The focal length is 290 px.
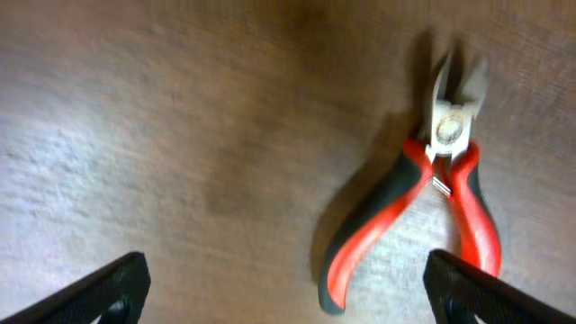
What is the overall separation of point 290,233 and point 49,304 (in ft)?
0.254

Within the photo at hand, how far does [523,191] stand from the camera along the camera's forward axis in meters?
0.110

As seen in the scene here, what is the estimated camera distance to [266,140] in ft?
0.332

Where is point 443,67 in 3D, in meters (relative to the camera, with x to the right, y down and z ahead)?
(0.046, -0.028, 0.086)

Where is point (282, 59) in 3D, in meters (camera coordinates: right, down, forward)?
(-0.002, -0.031, 0.089)

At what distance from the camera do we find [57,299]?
63mm

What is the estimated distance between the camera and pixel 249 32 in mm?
86

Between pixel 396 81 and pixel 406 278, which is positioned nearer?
pixel 396 81

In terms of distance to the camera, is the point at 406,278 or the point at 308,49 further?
the point at 406,278

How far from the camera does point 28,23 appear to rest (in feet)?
0.280

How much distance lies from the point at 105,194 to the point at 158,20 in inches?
2.69

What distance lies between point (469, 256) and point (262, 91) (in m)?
0.099

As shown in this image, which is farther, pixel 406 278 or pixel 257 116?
pixel 406 278

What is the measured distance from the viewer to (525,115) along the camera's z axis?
0.097 metres

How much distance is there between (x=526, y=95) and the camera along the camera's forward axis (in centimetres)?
9.4

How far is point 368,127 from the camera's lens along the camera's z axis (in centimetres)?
9.9

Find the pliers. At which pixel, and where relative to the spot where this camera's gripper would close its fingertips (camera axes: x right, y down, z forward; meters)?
[393, 209], offset (0.036, -0.018, 0.002)
